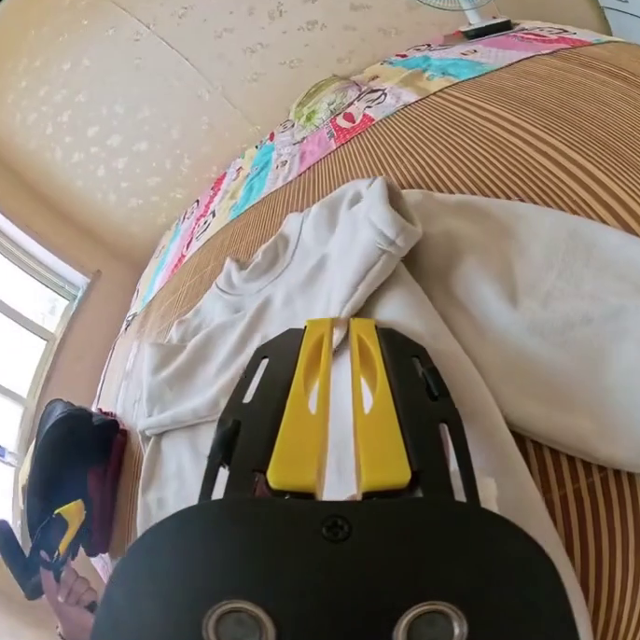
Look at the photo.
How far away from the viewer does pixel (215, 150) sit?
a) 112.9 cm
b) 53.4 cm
a

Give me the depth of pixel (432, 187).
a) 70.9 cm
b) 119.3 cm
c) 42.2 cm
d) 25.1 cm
d

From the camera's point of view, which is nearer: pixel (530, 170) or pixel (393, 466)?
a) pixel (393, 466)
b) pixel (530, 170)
a

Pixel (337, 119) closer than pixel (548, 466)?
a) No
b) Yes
a

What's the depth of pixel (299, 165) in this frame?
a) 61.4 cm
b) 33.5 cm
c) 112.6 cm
a

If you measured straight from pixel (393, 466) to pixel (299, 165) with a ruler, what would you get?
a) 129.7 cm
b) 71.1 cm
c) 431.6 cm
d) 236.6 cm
b

